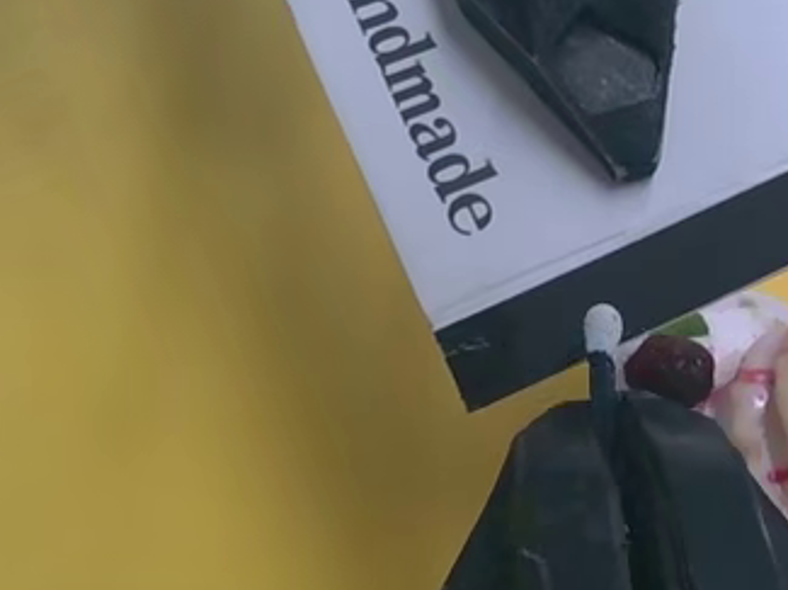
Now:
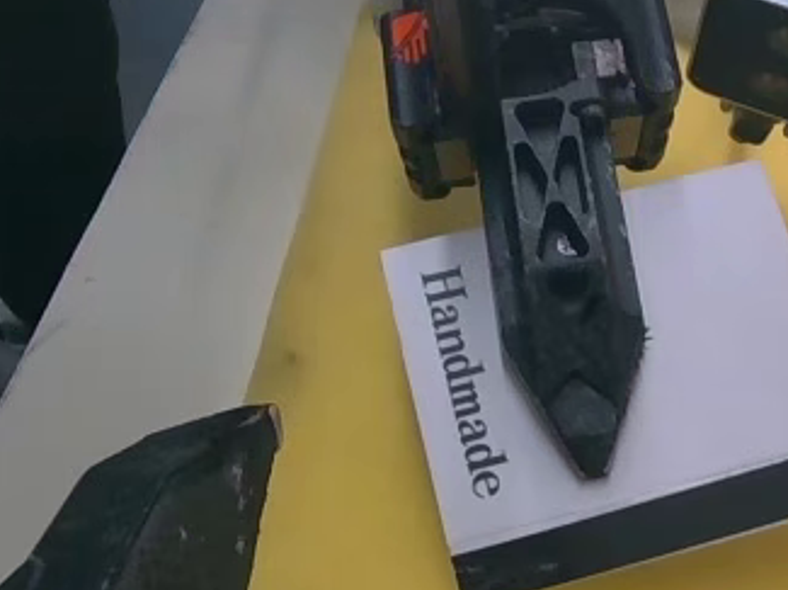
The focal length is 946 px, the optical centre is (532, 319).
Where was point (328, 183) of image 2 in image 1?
out of view
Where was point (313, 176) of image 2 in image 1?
out of view
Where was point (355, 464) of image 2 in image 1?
out of view
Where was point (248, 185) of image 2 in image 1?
out of view
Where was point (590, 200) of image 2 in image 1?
moved
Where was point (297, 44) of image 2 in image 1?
out of view
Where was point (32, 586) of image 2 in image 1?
on the gripper
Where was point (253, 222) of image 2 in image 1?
out of view
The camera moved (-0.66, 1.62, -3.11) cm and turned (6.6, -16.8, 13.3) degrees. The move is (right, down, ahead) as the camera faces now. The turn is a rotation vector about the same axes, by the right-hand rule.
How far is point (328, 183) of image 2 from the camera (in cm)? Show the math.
Same point in image 1: out of view, so can't triangulate
Depth by eye ≈ 26.2 cm
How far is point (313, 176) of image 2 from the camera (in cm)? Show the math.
Same point in image 1: out of view, so can't triangulate
Depth by eye ≈ 26.4 cm
